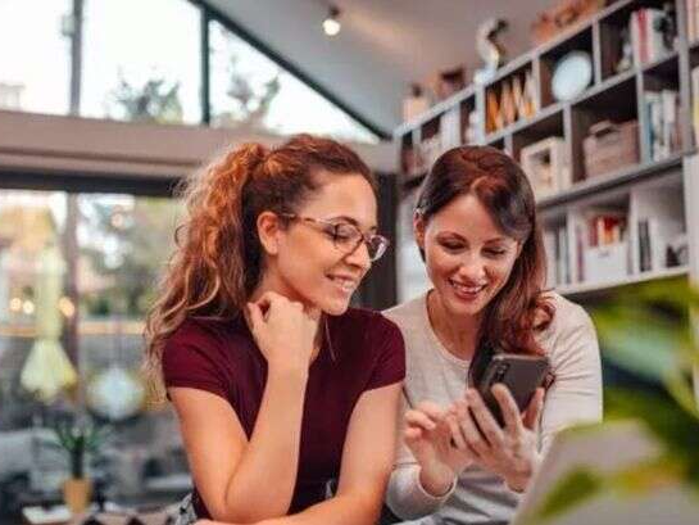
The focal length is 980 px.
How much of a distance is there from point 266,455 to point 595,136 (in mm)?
2817

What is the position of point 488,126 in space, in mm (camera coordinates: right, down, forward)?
(646, -634, 4568)

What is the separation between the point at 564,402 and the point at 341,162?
514 mm

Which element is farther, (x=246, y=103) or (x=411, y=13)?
(x=246, y=103)

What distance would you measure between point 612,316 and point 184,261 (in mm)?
1144

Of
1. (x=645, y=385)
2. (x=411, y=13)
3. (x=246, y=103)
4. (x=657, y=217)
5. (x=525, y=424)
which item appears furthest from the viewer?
(x=246, y=103)

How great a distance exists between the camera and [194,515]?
1.35 metres

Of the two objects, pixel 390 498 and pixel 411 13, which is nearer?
pixel 390 498

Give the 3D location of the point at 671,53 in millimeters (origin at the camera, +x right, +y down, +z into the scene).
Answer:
(1082, -703, 3303)

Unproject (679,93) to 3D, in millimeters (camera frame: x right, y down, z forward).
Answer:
(1116, -573, 3329)

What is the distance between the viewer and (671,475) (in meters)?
0.36

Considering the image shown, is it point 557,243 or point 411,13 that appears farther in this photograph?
point 411,13

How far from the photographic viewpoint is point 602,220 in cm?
372

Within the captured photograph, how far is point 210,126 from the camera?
5536 mm

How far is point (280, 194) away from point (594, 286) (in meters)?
2.43

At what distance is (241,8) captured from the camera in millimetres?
5780

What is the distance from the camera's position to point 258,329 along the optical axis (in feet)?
4.45

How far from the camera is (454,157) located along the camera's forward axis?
1669mm

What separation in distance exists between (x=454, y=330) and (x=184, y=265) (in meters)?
0.48

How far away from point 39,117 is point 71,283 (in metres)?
0.90

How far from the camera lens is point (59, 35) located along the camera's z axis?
5531mm

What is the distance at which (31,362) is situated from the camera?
5152 mm

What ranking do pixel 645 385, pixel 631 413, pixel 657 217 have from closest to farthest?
pixel 631 413, pixel 645 385, pixel 657 217
